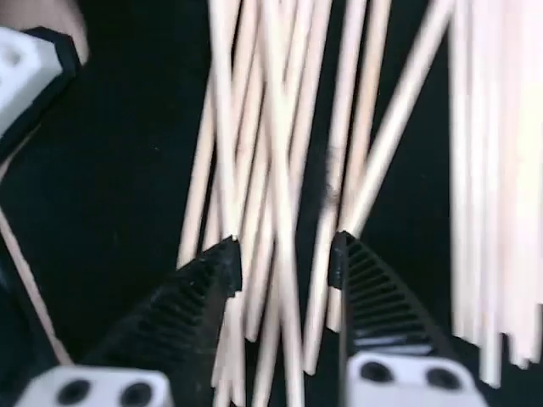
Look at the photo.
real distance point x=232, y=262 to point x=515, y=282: 119 millimetres
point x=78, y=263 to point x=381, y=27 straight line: 143 millimetres
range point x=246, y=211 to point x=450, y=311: 97 millimetres
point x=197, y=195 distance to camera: 146 millimetres
